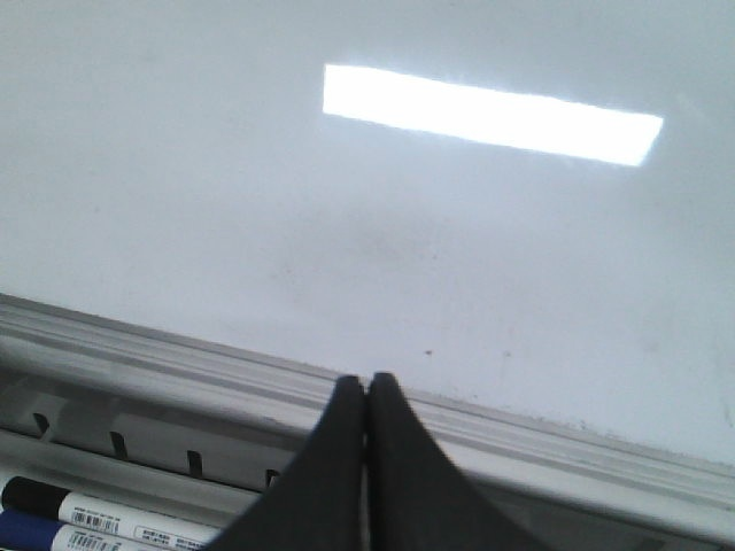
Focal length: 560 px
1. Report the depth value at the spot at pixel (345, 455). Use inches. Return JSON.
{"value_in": 3.2}
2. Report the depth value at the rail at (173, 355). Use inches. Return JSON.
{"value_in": 6.5}
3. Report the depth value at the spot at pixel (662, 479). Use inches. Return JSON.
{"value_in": 5.9}
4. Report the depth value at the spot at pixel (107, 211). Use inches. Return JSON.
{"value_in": 7.2}
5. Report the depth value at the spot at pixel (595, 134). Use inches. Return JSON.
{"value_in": 7.2}
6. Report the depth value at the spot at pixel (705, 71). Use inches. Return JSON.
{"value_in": 7.2}
